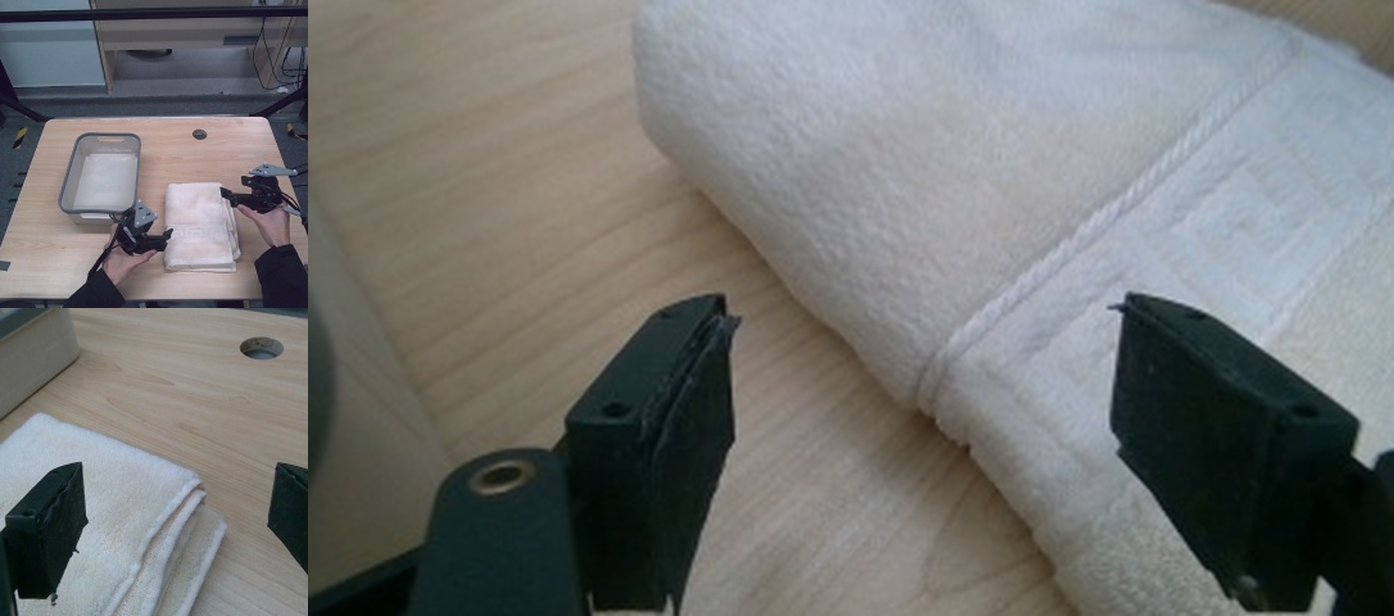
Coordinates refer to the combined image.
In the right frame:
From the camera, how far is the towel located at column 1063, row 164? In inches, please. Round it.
approx. 6 inches
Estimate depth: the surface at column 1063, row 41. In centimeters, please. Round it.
approx. 18 centimeters
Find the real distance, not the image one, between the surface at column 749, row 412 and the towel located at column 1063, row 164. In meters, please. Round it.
approx. 0.09 meters
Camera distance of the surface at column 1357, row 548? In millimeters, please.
approx. 64 millimeters
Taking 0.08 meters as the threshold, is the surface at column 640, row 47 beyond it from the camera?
yep
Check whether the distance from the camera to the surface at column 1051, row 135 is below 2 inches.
nope
